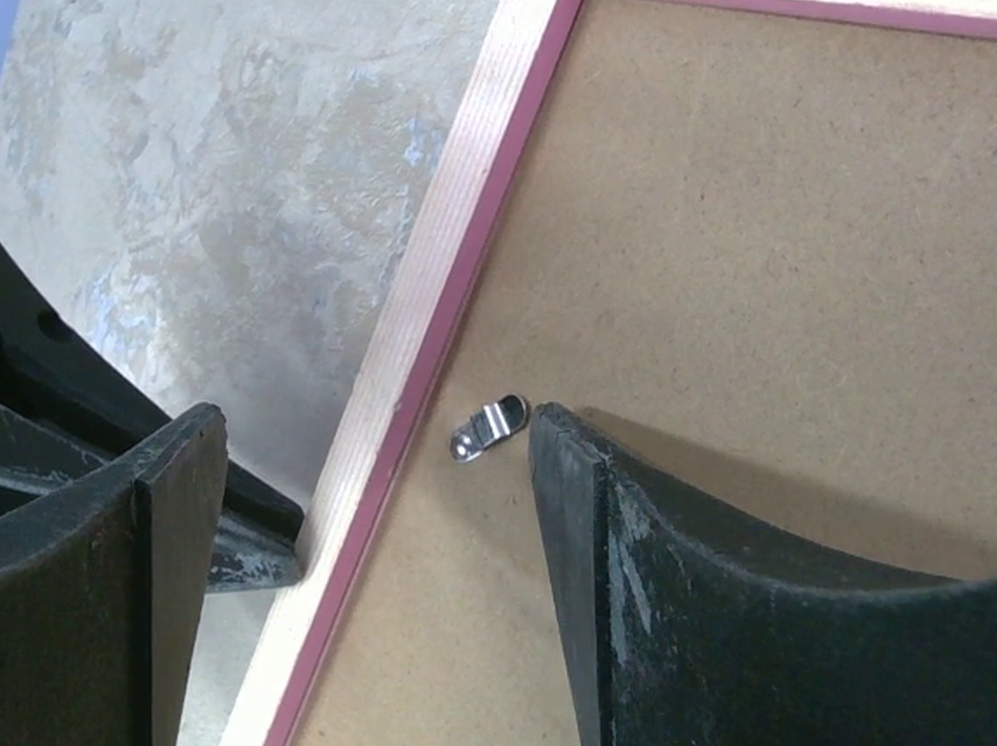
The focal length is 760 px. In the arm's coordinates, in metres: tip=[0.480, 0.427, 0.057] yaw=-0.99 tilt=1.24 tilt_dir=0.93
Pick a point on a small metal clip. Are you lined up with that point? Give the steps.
Small metal clip: pixel (503, 416)
Going straight down, the gripper lands at: (465, 426)
Offset right in the image ≈ 0.011 m
Offset up in the image ≈ 0.001 m
Image right, in the arm's axes = (cos(yaw), sin(yaw)) = (cos(-0.99), sin(-0.99)) = (0.549, -0.836)
Image up, in the arm's axes = (-sin(yaw), cos(yaw)) = (0.836, 0.549)
Move = offset right × image right + offset up × image up = 0.011 × (0.549, -0.836) + 0.001 × (0.836, 0.549) = (0.007, -0.009) m
Target = tip + move = (0.480, 0.427) + (0.007, -0.009) = (0.487, 0.418) m
Distance to move = √(0.007² + (-0.009)²) = 0.011 m
Lined up (within 0.02 m)? 0.011 < 0.02, so yes
